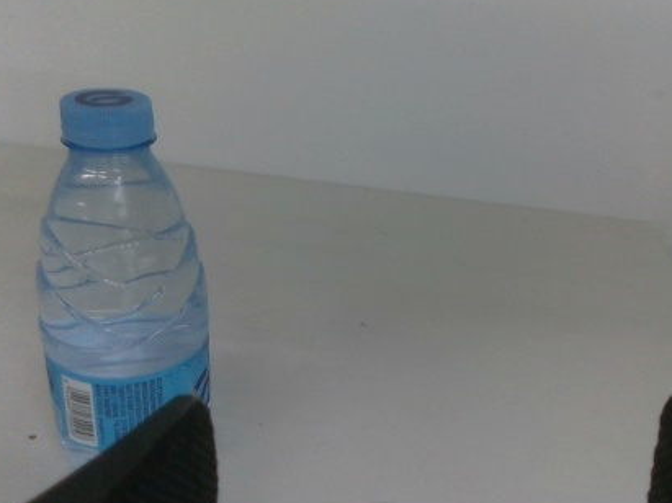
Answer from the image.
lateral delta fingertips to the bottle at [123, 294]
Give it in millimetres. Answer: 112 mm left.
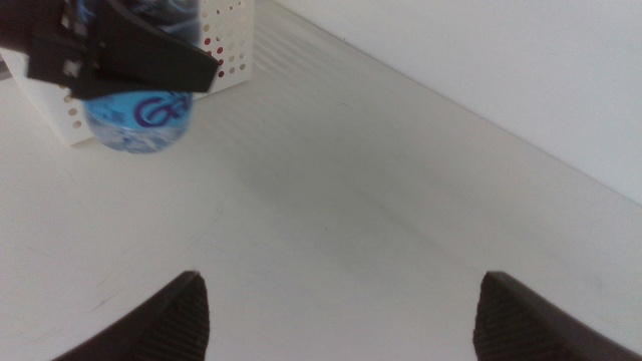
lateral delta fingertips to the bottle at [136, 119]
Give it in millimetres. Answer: 105 mm left.
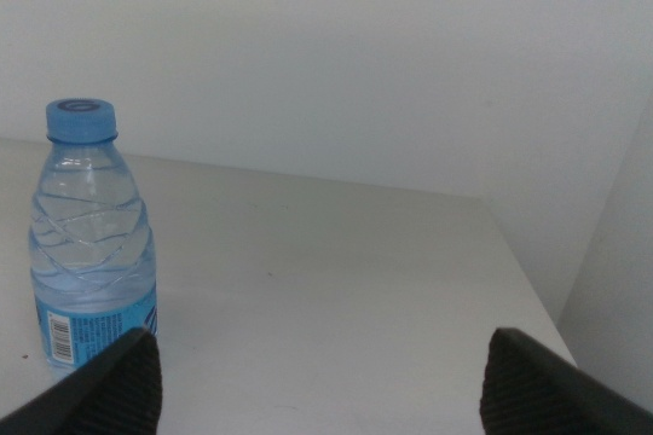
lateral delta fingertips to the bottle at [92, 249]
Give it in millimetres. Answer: 112 mm left.
